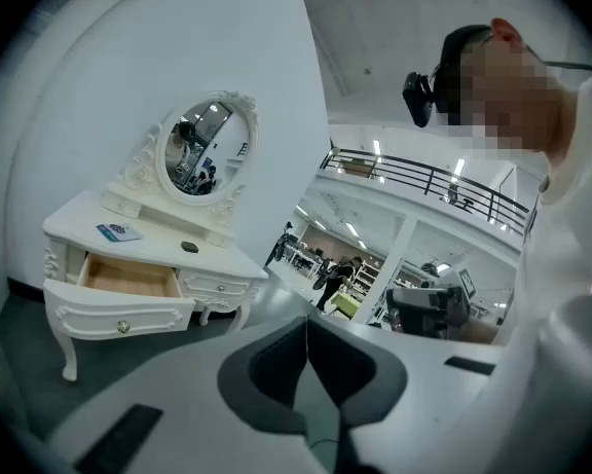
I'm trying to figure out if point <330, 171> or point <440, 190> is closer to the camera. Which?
Closer: point <440, 190>
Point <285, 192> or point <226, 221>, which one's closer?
Point <226, 221> is the nearer one.
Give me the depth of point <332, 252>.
Approximately 5.53 m.
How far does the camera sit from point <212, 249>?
About 0.79 m.
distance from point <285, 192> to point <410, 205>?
It's about 2.27 m.
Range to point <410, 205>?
About 2.25 m from the camera.
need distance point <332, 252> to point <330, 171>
It comes to 3.08 m.
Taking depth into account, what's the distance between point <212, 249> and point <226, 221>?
It's about 0.26 m.
